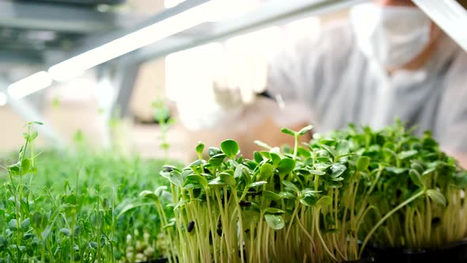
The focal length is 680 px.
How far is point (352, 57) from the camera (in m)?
1.488
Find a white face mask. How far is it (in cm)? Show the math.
Location: (390, 32)
Opposite edges: (351, 22), (429, 42)
Span in pixels = sqrt((429 - 351)^2 + (42 - 22)^2) = 81 px
Physical span: about 14.0 cm
Depth = focal length * physical span / span in pixels = 680 * 14.0 / 81 = 117.5 cm
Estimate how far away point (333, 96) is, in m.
1.505
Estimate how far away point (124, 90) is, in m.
1.462
